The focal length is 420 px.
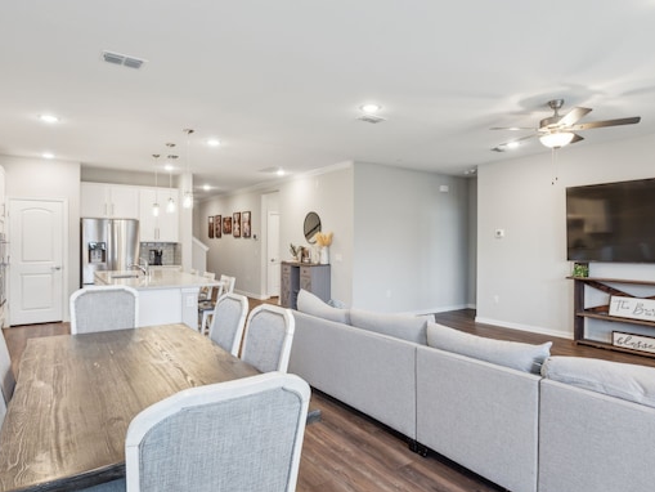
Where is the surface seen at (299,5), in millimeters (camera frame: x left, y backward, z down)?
(157, -2374, -1356)

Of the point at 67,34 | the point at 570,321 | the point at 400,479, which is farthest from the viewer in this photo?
the point at 570,321

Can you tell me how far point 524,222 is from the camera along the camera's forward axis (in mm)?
6236

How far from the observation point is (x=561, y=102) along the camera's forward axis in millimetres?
3742

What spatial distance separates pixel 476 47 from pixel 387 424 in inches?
102

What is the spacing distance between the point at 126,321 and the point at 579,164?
5698 mm

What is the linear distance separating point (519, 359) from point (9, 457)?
2.04 meters

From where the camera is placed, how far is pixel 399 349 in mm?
2631

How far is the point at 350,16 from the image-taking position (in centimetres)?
246

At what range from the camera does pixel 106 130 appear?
16.4ft

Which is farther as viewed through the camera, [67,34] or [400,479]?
[67,34]

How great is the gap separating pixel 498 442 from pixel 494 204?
518cm

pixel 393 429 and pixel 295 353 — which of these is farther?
pixel 295 353

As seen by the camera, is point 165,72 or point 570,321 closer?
point 165,72

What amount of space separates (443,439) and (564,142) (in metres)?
2.94

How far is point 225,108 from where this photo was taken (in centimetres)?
416

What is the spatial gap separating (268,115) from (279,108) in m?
0.25

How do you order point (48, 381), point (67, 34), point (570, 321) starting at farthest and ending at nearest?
point (570, 321) → point (67, 34) → point (48, 381)

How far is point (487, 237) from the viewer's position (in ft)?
22.3

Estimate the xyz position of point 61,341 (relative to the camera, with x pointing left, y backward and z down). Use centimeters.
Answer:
(150, -243, 54)

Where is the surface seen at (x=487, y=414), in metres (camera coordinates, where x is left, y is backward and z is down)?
(-0.82, -2.12, 0.86)

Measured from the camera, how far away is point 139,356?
7.09 feet

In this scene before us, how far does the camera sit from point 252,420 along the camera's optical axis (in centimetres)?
102
